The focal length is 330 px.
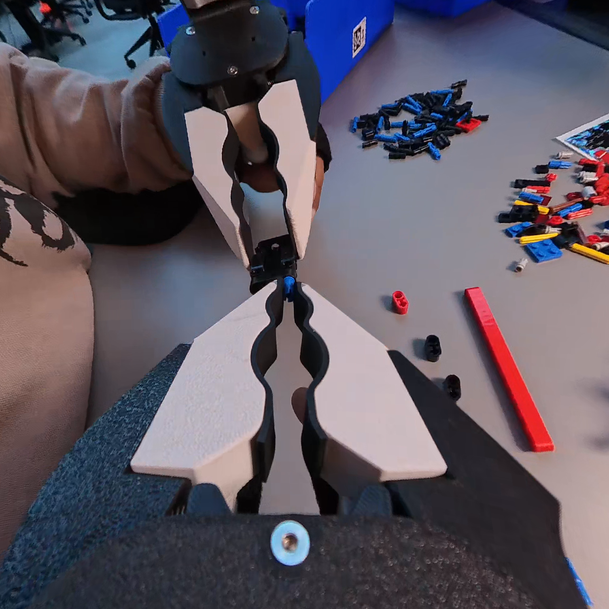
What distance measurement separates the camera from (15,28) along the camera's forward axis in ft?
11.802

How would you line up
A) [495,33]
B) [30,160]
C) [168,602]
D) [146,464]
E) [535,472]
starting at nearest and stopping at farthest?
1. [168,602]
2. [146,464]
3. [535,472]
4. [30,160]
5. [495,33]

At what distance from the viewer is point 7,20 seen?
358.3cm

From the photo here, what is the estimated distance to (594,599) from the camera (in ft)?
0.440

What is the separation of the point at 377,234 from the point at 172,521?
25.4 centimetres

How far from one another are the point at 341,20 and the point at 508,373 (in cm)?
41.6

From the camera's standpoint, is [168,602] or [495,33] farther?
[495,33]

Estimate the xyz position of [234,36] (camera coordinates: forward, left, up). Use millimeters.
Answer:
(196, 42, 158)

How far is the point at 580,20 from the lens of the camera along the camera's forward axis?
41.6 cm

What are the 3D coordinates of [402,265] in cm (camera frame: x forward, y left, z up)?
(25.1, -7.4, 2.9)

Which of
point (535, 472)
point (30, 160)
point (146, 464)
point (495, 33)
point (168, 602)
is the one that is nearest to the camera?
point (168, 602)

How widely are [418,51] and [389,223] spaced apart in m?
0.329

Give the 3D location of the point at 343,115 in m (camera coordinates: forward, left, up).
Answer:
(0.394, -0.045, 0.223)

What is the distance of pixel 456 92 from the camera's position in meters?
0.368

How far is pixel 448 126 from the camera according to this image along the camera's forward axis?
333 mm

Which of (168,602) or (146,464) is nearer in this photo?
(168,602)

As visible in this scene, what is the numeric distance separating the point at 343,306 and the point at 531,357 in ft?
0.384

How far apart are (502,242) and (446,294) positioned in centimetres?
6.4

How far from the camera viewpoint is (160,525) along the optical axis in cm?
5.0

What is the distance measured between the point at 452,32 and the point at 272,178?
1.347 ft

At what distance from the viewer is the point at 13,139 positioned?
0.281m

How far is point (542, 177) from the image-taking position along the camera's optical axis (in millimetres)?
279

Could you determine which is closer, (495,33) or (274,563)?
(274,563)
